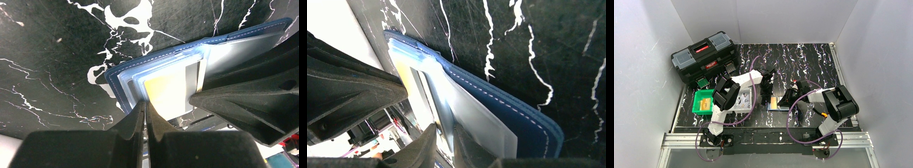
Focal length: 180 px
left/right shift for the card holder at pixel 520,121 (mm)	32 right
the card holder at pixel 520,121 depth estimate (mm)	76
